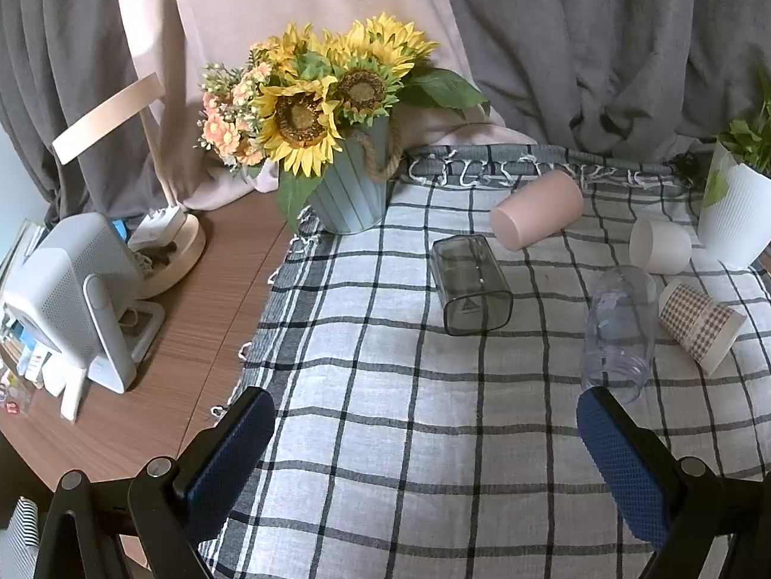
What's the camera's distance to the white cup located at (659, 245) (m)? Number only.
0.355

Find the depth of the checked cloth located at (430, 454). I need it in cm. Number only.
28.3

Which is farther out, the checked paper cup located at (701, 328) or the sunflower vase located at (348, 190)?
sunflower vase

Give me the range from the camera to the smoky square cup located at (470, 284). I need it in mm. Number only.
408

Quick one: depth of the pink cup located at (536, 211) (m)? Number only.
0.412

